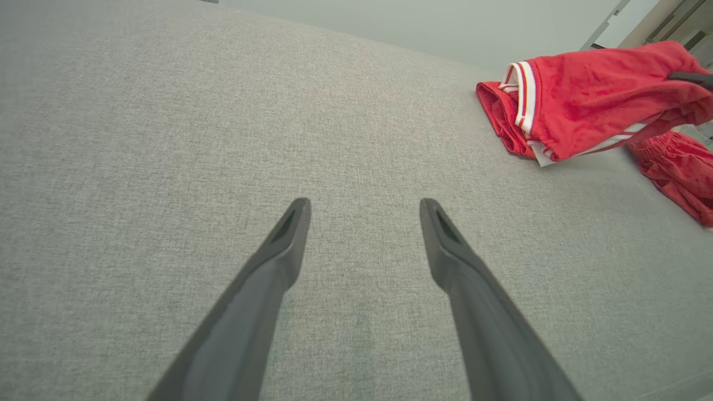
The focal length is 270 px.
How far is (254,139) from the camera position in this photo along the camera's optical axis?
0.662ft

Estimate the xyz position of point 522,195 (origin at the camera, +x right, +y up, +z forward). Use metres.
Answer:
(0.155, -0.002, 0.250)

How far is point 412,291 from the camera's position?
178mm

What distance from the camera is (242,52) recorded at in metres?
0.264

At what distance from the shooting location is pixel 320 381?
0.146m

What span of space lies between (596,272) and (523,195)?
0.090 m

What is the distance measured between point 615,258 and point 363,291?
9.99 inches

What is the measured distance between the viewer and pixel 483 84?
32.8 cm

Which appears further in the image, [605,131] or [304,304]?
[605,131]

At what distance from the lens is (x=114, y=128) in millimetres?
178

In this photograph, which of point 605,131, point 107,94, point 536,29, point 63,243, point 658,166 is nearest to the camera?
point 63,243

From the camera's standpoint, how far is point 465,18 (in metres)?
0.621

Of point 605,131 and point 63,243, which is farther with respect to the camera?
point 605,131

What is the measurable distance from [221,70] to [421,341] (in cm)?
26.7

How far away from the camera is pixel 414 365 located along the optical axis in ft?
0.533

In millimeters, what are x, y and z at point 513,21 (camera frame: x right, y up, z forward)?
(375, 410, 632)

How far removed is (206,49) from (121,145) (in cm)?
13.2

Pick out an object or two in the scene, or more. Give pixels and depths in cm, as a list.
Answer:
- garment [584, 94]: 26.9 cm
